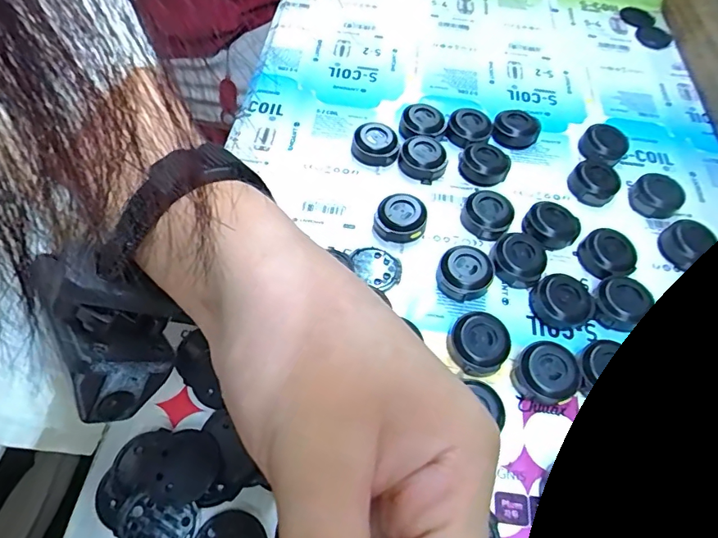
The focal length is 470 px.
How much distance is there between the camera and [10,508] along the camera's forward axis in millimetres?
217

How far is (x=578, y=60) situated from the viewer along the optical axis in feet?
1.28

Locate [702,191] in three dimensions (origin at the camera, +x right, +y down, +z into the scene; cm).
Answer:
(22.8, -5.2, 31.5)

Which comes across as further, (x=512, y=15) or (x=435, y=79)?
(x=512, y=15)

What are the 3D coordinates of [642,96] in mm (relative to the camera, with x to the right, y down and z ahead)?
(222, -136, 372)

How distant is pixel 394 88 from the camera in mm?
355

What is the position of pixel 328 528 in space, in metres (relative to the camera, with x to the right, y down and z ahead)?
(-0.006, 0.048, 0.087)

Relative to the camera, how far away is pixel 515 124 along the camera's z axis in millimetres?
320

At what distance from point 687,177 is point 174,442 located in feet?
1.16

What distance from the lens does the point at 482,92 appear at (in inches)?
14.35

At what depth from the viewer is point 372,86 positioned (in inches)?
13.95

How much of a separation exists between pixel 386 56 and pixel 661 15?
0.27 m

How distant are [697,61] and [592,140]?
14.6 cm

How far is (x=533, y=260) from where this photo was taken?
0.850 feet

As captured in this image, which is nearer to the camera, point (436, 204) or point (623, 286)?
point (623, 286)

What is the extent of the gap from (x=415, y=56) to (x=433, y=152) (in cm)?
11.1

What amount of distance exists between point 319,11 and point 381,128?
6.62 inches

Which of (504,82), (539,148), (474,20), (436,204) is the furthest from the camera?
(474,20)

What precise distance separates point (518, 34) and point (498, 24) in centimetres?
1.9

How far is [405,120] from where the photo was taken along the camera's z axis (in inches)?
12.70

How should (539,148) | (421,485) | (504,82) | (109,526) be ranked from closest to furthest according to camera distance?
(421,485)
(109,526)
(539,148)
(504,82)

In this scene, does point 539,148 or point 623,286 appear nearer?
point 623,286

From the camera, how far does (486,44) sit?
0.39 m
